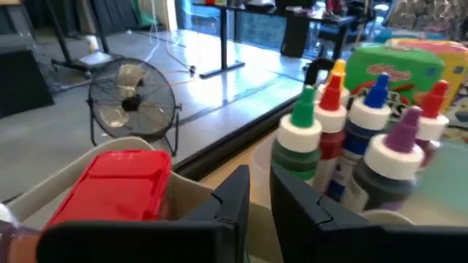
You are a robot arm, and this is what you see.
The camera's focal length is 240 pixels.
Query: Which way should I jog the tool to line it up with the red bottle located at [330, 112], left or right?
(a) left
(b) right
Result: b
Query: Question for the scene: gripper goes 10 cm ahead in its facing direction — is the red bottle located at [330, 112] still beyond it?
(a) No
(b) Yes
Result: a
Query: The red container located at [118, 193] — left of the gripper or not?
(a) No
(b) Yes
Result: b
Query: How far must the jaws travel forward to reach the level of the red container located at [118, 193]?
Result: 0.6 cm
